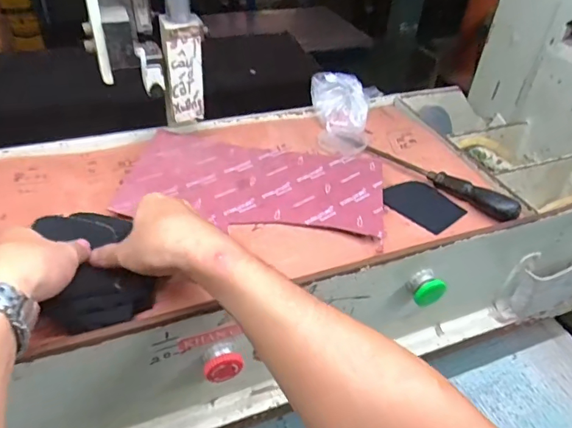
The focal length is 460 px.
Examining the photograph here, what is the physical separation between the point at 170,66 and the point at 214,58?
115.1cm

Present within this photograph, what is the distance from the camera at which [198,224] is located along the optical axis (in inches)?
14.74

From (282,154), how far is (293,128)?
0.073m

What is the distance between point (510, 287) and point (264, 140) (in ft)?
1.317

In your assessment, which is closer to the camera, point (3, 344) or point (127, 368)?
point (3, 344)

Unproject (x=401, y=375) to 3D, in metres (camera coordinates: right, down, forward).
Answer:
(0.074, 0.104, 0.296)

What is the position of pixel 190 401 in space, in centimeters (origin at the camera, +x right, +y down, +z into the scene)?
(-10.8, 21.2, 51.8)

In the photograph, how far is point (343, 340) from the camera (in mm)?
314

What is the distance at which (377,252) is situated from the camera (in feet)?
1.638

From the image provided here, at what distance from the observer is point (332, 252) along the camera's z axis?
0.506 meters

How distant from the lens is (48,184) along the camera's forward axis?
57.3 cm

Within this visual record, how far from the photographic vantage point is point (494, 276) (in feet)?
2.294

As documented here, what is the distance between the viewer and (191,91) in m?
0.587

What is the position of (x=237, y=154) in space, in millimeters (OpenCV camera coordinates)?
(-66, -82, 626)

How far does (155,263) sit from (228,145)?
308mm

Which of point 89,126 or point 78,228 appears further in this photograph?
point 89,126

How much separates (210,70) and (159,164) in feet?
3.826

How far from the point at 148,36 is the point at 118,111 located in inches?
35.14

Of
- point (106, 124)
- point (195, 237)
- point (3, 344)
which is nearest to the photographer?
point (3, 344)

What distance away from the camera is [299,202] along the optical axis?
0.552m

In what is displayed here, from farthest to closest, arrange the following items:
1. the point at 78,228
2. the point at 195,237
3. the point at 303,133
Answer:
the point at 303,133, the point at 78,228, the point at 195,237

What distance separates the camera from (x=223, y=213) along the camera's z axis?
53.5 centimetres
